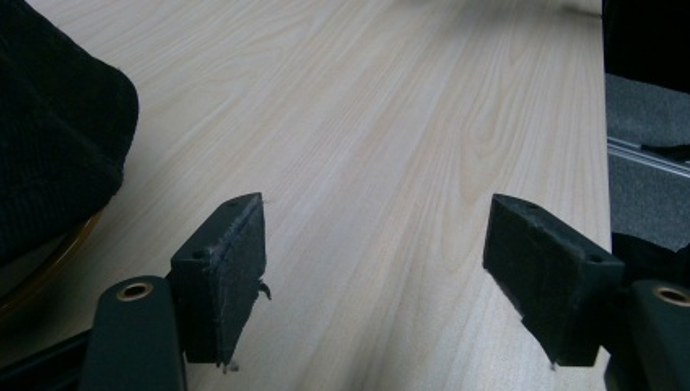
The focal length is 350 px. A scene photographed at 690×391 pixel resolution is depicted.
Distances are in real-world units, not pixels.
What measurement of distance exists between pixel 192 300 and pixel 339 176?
12.9cm

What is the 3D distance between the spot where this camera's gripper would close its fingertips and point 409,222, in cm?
6.5

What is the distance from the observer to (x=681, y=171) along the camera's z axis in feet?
3.821

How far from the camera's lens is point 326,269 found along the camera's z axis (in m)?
0.156

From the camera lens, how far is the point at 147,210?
0.172 metres

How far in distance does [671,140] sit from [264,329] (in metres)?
1.666

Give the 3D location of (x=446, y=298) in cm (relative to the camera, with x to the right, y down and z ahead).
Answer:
(4.3, 4.4, 15.0)

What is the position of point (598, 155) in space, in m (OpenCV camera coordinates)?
(0.152, -0.024, 0.211)

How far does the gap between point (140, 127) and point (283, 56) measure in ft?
0.374

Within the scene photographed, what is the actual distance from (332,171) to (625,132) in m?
1.515

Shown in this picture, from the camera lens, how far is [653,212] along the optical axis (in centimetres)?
105.1

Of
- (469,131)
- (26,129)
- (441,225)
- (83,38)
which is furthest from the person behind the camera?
(83,38)

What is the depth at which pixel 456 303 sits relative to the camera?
149mm

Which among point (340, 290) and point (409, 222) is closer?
point (340, 290)

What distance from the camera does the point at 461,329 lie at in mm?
142

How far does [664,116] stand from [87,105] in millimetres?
1828

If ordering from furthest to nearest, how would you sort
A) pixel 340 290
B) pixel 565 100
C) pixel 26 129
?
pixel 565 100, pixel 340 290, pixel 26 129

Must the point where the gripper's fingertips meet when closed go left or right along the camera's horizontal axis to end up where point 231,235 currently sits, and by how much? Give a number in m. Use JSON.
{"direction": "left", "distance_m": 0.035}

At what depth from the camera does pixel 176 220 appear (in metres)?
0.169

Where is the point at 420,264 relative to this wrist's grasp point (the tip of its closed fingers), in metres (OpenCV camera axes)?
(0.024, 0.024, 0.046)

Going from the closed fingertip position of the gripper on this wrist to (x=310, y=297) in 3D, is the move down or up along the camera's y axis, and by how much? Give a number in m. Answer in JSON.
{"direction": "down", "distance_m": 0.035}

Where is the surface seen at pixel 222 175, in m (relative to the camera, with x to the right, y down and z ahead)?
(-0.066, -0.011, 0.188)

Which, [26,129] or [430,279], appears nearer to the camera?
[26,129]

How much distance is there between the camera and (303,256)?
0.160 m

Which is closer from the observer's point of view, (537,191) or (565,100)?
(537,191)

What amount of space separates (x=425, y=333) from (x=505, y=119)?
15.4 centimetres

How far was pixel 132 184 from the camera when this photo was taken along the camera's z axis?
18.1 centimetres
